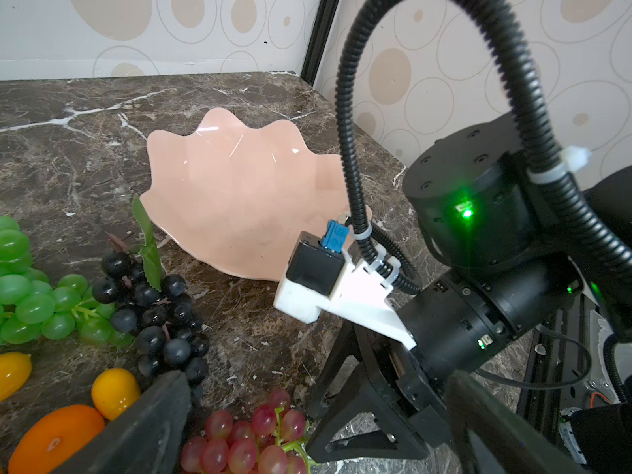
what's the real distance the fake fruits at (x=2, y=287) to the pale pink fruit bowl at (x=236, y=185)
A rough figure will do. Reply in plain English.
=> Roughly 227 millimeters in a straight line.
How far apart, point to point, are point (x=161, y=54) and point (x=238, y=348)? A rough figure will do. Reply in plain English.
=> 497 millimeters
What's the z-distance of the fake fruits at (x=2, y=287) from the camera? A rough figure will do. Reply in plain English.
=> That's 175 millimeters.
Point (x=85, y=29) is further than point (x=29, y=185) by how much? A rough figure will do. Reply in plain English.
=> My estimate is 108 millimeters.
I want to know how far point (x=238, y=348) is from the camera. A rough figure will do. Reply in plain English.
=> 250 millimeters.
Find the depth of the pale pink fruit bowl at (x=236, y=185). A rough figure will do. Reply in plain English.
=> Estimated at 354 millimeters.
